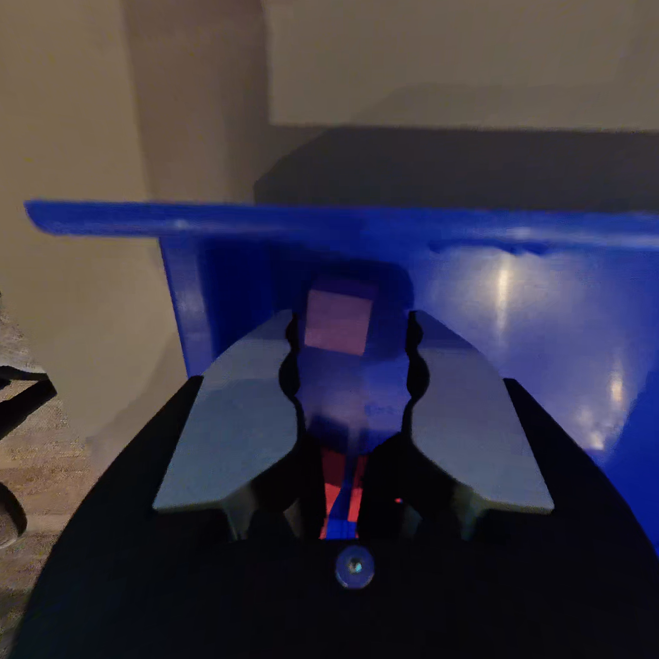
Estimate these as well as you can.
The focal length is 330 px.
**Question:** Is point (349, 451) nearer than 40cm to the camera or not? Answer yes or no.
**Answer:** Yes

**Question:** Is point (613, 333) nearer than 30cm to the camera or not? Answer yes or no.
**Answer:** Yes

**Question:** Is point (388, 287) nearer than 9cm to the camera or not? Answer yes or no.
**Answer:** No

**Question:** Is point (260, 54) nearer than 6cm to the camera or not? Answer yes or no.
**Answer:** No

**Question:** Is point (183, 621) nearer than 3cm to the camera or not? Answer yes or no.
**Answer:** No

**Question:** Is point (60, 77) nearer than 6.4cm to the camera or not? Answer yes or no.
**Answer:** No

